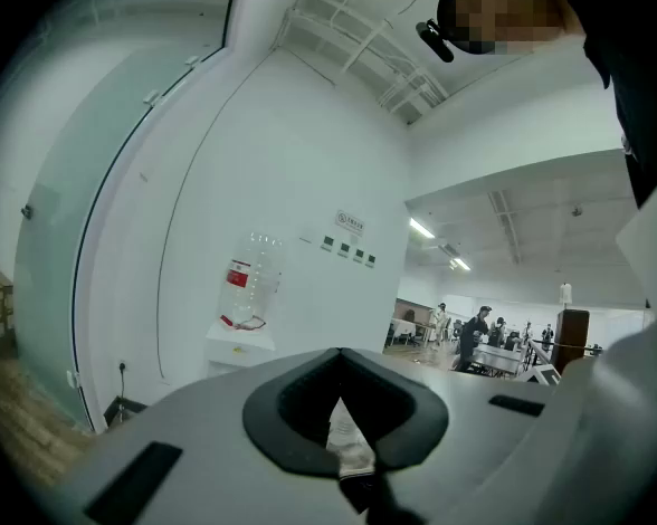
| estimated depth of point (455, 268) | 173.0in |
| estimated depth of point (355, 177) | 47.3in |
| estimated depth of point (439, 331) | 163.5in |
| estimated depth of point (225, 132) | 32.0in |
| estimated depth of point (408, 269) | 167.7in |
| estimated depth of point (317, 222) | 42.0in |
